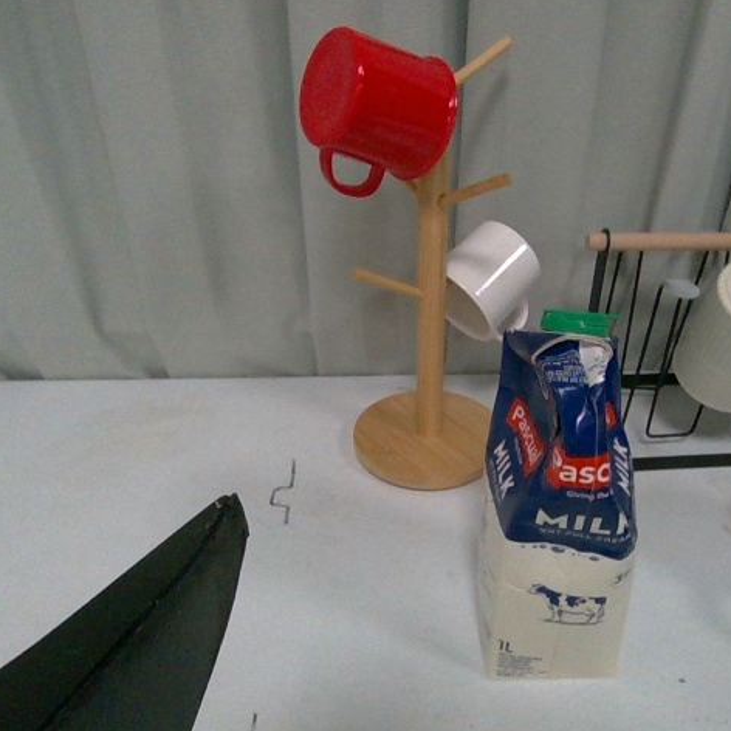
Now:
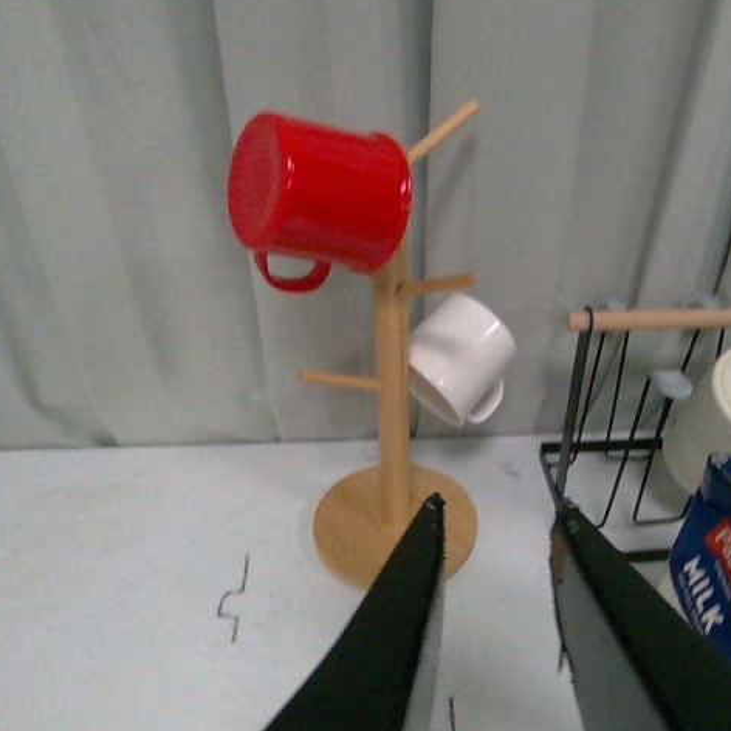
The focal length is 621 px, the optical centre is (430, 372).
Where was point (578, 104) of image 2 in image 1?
[597, 45]
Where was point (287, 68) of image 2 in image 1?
[345, 10]
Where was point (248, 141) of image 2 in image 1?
[323, 52]
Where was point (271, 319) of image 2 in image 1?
[319, 247]
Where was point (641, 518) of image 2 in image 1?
[653, 432]
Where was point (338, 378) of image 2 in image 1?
[386, 280]
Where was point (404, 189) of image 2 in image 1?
[452, 104]
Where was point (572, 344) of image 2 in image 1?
[590, 272]
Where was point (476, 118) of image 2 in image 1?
[508, 56]
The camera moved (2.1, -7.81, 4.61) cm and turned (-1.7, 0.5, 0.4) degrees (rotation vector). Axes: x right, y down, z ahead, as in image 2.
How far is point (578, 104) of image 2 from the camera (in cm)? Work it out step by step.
In image 1: (597, 45)
Lens distortion: small
With the camera's turn undone = (597, 45) rotated by (1.7, -0.5, -0.4) degrees = (591, 21)
Shift in y = 21 - 104 = -83 px
Pixels from centre = 21 - 372 = -351 px
Depth = (focal length · move down - pixels from centre · move ahead) / shift = (621 · (-7.81) - (-351) · 4.61) / (-83) = (-4850.01 - (-1618.11)) / (-83) = -3231.9 / (-83) = 38.9 cm
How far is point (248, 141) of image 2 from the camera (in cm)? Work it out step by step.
In image 1: (323, 52)
Lens distortion: small
With the camera's turn undone = (323, 52) rotated by (1.7, -0.5, -0.4) degrees = (313, 29)
Shift in y = 29 - 141 = -112 px
Pixels from centre = 29 - 372 = -343 px
Depth = (focal length · move down - pixels from centre · move ahead) / shift = (621 · (-7.81) - (-343) · 4.61) / (-112) = (-4850.01 - (-1581.23)) / (-112) = -3268.78 / (-112) = 29.2 cm
